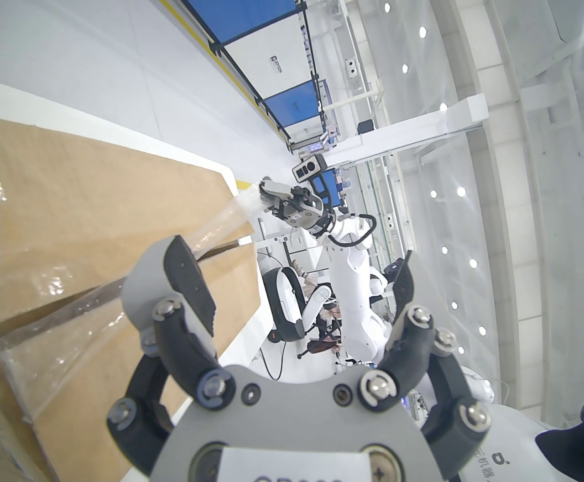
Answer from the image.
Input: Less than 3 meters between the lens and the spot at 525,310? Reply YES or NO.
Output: NO
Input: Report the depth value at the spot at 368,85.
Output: Its depth is about 5.53 meters.
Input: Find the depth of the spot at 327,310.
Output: Estimated at 2.56 meters.
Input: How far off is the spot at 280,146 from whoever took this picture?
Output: 5.21 meters or so.
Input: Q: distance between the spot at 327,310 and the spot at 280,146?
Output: Best guess: 4.15 meters.
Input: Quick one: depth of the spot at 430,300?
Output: Approximately 0.08 meters.
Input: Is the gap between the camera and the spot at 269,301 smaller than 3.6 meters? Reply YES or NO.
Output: YES
